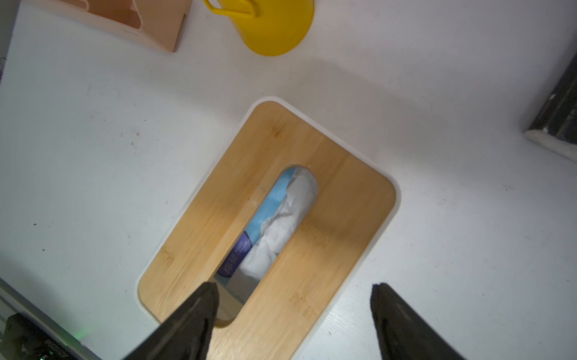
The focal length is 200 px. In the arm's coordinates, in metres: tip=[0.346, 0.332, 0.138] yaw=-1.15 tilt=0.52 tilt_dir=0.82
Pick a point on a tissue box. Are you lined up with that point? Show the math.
Tissue box: pixel (343, 202)
Going straight down, the gripper lands at: (304, 262)
Offset right in the picture ≈ 0.026 m
Offset up in the picture ≈ 0.038 m
Picture right, in the arm's axes = (cos(yaw), sin(yaw)) = (cos(-1.15), sin(-1.15)) = (0.408, -0.913)
Picture up, in the arm's axes = (-sin(yaw), cos(yaw)) = (0.913, 0.408)
Move = offset right × picture right + offset up × picture up = 0.026 × (0.408, -0.913) + 0.038 × (0.913, 0.408) = (0.045, -0.008) m
Target = tip + move = (0.346, 0.332) + (0.045, -0.008) = (0.391, 0.324) m
Distance to move = √(0.045² + (-0.008)²) = 0.046 m
Lined up (within 0.02 m)? 0.046 ≥ 0.02, so no
